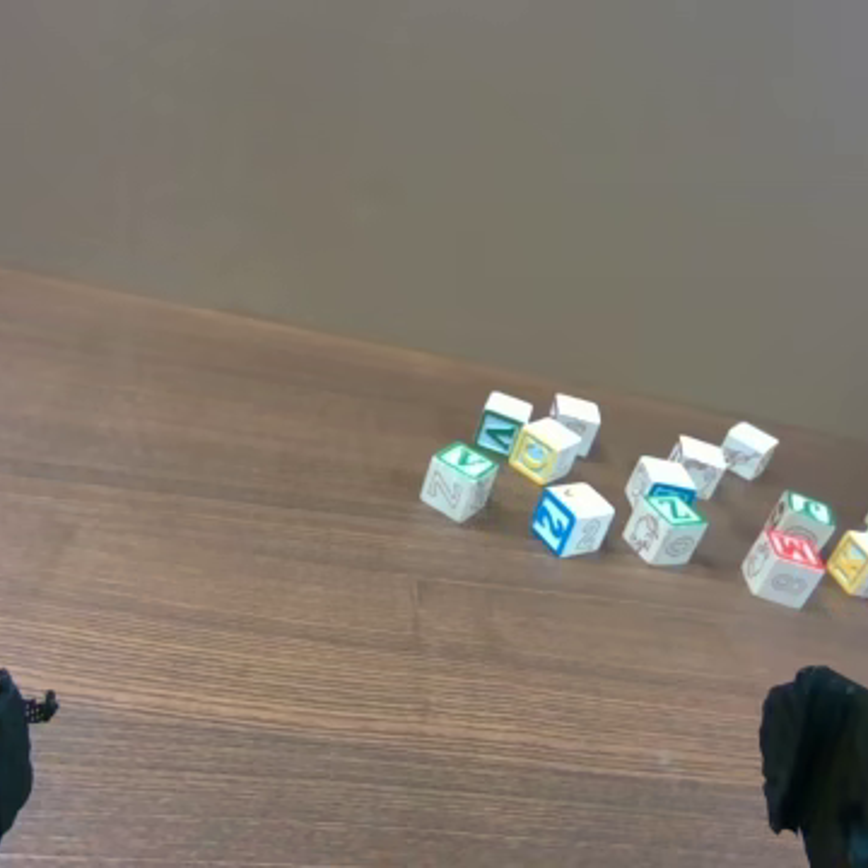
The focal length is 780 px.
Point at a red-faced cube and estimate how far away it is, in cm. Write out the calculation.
Pixel: (784, 567)
Edge pixels: (767, 600), (797, 539)
Size in pixels = √((797 − 767)² + (600 − 539)²) = 68 px
Real size ≈ 3.9 cm
Depth = focal length × real size / size in pixels = 780 × 3.9 / 68 = 44.7 cm
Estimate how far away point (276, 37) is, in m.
0.511
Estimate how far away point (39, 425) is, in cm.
42.1
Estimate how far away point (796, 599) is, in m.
0.450
